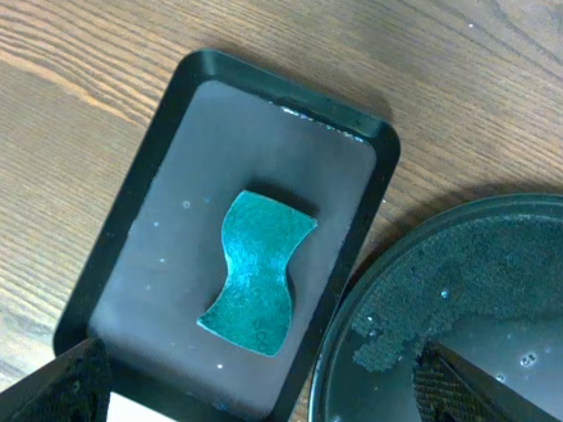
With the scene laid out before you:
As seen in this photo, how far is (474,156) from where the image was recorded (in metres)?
0.369

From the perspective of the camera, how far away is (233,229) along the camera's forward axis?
1.065 feet

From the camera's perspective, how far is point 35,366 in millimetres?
338

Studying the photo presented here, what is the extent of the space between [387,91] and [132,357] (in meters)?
0.316

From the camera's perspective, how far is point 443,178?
14.40 inches

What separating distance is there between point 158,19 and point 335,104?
0.594 feet

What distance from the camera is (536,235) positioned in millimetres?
358

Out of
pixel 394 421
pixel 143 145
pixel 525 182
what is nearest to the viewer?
pixel 143 145

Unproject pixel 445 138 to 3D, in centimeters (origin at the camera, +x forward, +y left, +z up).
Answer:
(36.9, -14.3, 6.3)

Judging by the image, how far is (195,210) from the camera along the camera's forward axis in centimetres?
35.3

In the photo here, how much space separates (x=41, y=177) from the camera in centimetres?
35.3

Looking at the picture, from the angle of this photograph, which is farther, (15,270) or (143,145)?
(15,270)

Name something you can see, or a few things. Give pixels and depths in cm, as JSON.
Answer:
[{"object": "small rectangular tray", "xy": [260, 394], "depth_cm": 34.0}]

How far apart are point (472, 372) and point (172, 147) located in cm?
32.0

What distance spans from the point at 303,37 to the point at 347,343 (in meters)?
0.268

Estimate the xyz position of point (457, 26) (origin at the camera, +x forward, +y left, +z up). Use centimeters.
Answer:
(37.8, -15.7, 16.5)

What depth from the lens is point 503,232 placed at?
1.173 feet

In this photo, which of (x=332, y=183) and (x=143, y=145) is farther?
(x=332, y=183)
